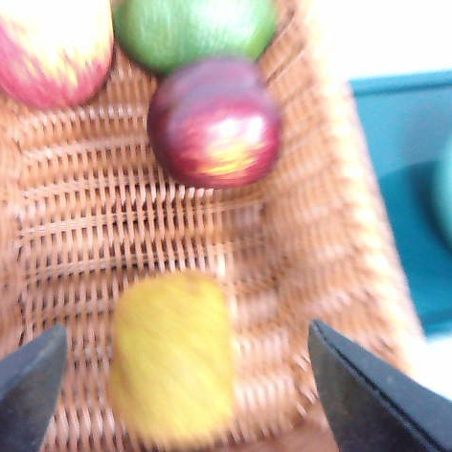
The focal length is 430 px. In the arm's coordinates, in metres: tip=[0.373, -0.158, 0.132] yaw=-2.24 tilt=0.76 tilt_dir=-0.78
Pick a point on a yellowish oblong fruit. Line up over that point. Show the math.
Yellowish oblong fruit: at (171, 358)
Going straight down, the gripper lands at: (180, 355)
Offset right in the image ≈ -0.003 m
Offset up in the image ≈ -0.001 m
Image right, in the arm's axes = (cos(yaw), sin(yaw)) = (cos(-2.24), sin(-2.24)) = (-0.620, -0.784)
Image up, in the arm's axes = (-sin(yaw), cos(yaw)) = (0.784, -0.620)
Move = offset right · image right + offset up · image up = -0.003 · (-0.620, -0.784) + (-0.001) · (0.784, -0.620) = (0.001, 0.003) m
Target = tip + move = (0.373, -0.158) + (0.001, 0.003) = (0.374, -0.155) m
Distance to move = √(0.001² + 0.003²) = 0.003 m
Already lined up (within 0.02 m)? 0.003 < 0.02, so yes
